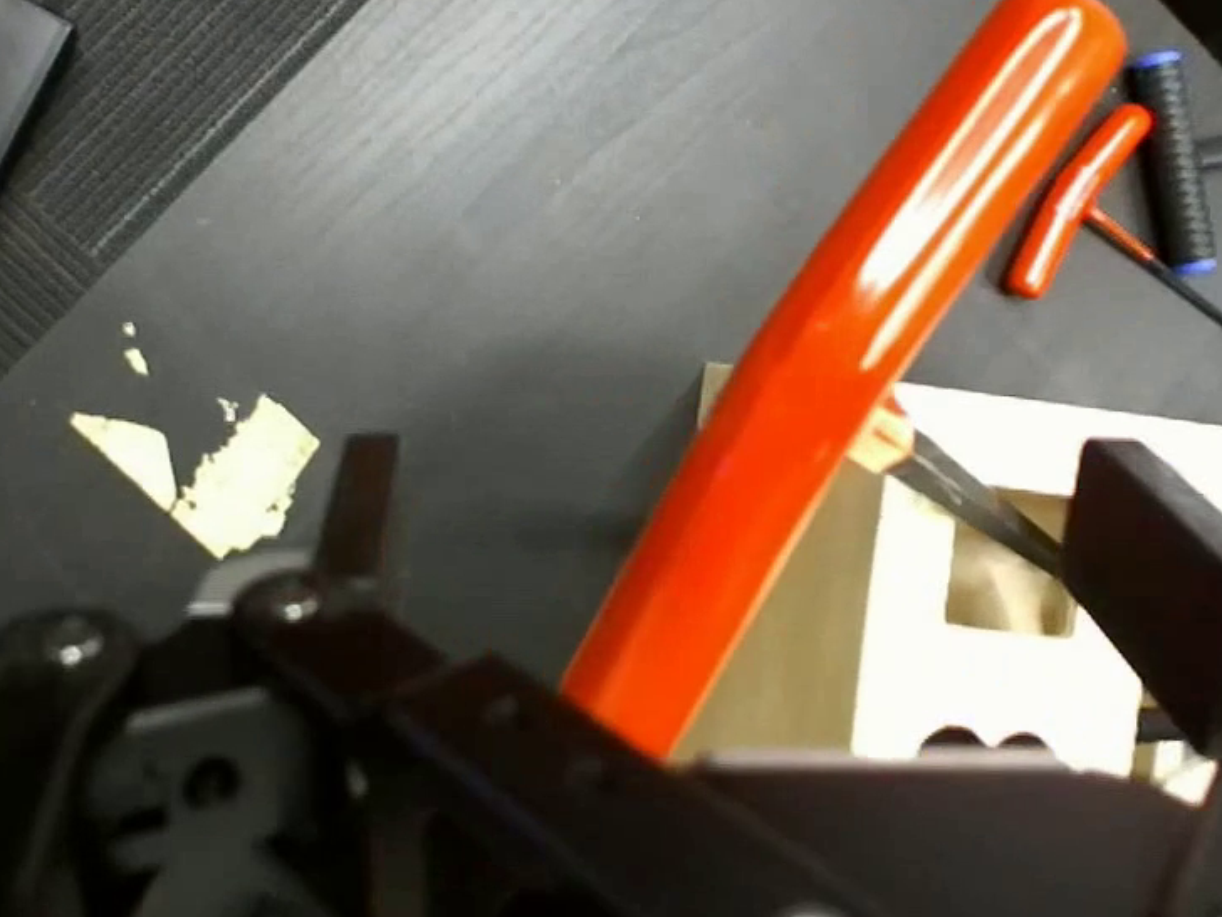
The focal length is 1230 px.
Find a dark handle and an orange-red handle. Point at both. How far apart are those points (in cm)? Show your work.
Dark handle: pixel (1159, 69), depth ≈ 43.0 cm
Orange-red handle: pixel (1070, 200), depth ≈ 42.4 cm
Difference across the image ≈ 5.7 cm
Depth difference = 43.0 - 42.4 = 0.6 cm
Straight-line distance = √(difference across the image² + depth difference²) = √(5.7² + 0.6²) = 5.7 cm
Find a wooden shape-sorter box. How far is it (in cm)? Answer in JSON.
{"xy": [920, 645], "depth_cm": 28.8}
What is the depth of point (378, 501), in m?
0.136
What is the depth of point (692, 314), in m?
0.415
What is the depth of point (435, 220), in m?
0.400
